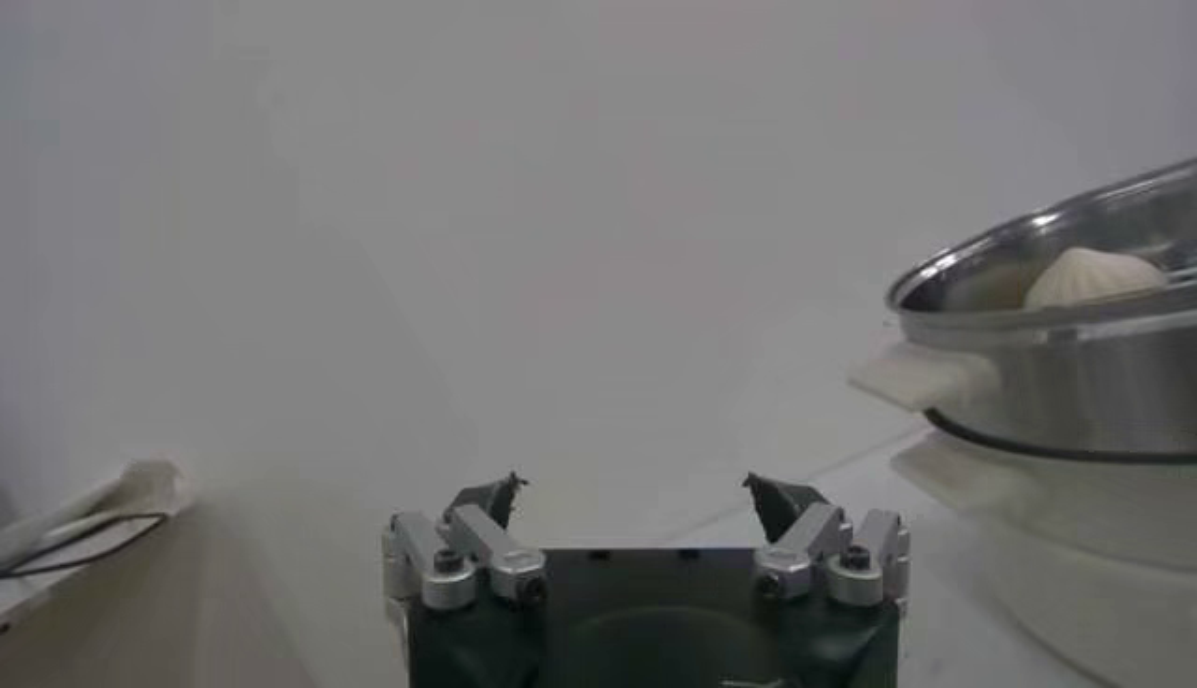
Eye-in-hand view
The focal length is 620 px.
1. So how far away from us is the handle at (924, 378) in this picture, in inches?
Approx. 12.6 inches
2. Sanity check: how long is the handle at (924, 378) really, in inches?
Approx. 3.1 inches
